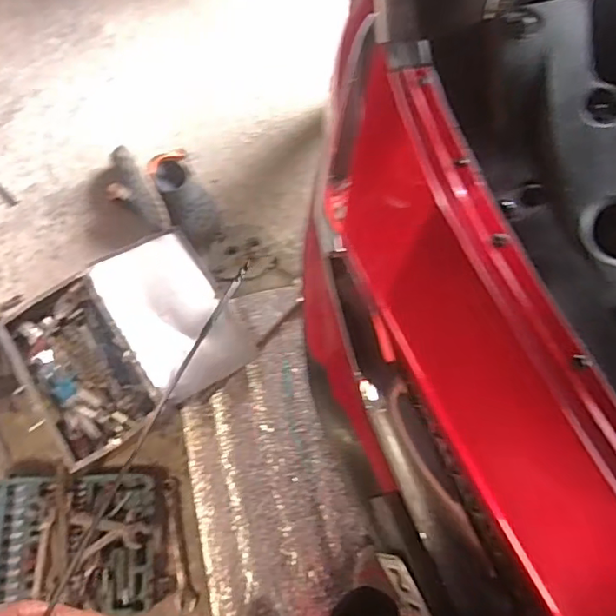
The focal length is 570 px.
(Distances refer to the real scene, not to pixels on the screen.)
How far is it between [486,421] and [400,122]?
0.26m

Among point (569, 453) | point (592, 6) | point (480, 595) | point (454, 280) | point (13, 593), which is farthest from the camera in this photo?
point (13, 593)

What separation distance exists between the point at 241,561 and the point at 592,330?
0.99 meters

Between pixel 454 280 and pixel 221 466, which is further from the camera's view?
pixel 221 466

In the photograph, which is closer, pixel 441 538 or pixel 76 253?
pixel 441 538

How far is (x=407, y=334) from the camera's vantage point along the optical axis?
45.1cm

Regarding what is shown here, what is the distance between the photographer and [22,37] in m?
1.61

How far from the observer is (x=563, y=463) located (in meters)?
0.40

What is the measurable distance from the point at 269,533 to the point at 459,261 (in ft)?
3.22

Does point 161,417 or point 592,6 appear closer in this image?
point 592,6

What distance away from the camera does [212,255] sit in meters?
1.42

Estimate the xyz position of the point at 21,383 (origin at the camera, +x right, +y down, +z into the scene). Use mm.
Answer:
(-657, 173, 1260)

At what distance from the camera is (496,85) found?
1.757 ft

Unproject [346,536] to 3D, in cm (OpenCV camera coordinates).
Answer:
(7.6, 48.3, 125.0)

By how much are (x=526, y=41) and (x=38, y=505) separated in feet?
4.11

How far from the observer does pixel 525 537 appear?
40.0 centimetres

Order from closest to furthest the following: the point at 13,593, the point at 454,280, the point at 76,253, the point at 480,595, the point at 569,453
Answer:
the point at 569,453, the point at 454,280, the point at 480,595, the point at 13,593, the point at 76,253

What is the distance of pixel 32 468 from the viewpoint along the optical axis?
1.27 metres

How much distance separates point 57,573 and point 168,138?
1090 millimetres

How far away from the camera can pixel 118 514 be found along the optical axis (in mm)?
1213

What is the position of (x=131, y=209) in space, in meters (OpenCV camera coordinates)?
(-0.444, -0.246, 1.387)

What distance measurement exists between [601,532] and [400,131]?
337 millimetres

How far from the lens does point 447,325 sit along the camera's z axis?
0.44 metres
